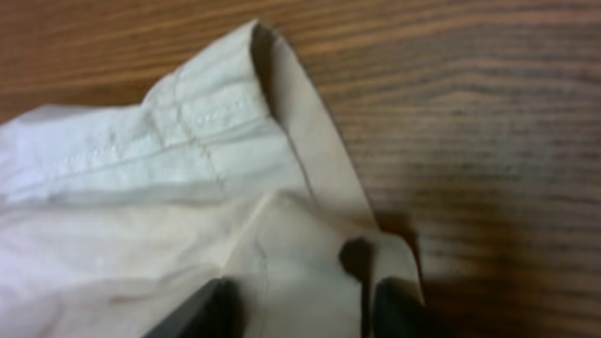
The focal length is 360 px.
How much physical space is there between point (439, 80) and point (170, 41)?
0.107 meters

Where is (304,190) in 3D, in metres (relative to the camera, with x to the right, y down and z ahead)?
(0.001, 0.007, 0.107)

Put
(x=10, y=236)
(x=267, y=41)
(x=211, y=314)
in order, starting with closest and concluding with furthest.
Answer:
1. (x=211, y=314)
2. (x=267, y=41)
3. (x=10, y=236)

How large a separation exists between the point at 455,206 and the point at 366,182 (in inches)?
1.01

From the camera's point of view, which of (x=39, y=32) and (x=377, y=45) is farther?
(x=39, y=32)

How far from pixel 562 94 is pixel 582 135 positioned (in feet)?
0.038

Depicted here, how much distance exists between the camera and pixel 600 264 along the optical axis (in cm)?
8.3

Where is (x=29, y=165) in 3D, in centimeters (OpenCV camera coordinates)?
(-10.9, -0.1, 14.1)

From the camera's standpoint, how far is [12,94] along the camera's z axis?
0.183 m

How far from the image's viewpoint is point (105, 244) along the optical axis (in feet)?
0.411

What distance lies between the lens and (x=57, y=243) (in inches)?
5.23

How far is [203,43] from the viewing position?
0.139 m

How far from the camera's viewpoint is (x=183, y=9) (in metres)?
0.146

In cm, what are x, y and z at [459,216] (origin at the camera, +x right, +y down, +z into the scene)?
(4.3, 1.3, 9.6)

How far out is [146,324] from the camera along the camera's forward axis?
4.53 inches

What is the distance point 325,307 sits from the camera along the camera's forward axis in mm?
93

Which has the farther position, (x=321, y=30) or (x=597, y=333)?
(x=321, y=30)

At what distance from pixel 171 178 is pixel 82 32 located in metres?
0.103

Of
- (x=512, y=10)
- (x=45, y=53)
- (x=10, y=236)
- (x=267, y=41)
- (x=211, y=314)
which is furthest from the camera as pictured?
(x=45, y=53)

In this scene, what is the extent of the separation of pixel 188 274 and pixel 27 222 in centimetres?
7.6

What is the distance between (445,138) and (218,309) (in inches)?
2.95

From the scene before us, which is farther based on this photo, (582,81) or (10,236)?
(10,236)

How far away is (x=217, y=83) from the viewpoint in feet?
0.348
